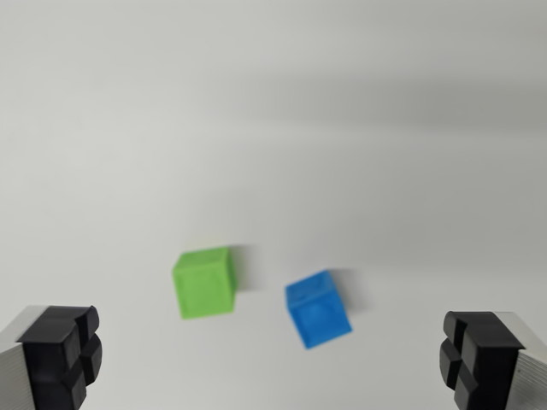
[request] gripper aperture needed for the blue cube at pixel <317, 307>? Use meters. Tell me briefly.
[reply] Something like 0.056 m.
[request] Range to the green cube at pixel <206, 281>? Use meters. Tell me briefly.
[reply] Roughly 0.433 m from the viewpoint.
[request] What's the spatial distance between the green cube at pixel <206, 281> and the white table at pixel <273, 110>? Use meters. Answer in a sentence.
[reply] My estimate is 0.188 m.
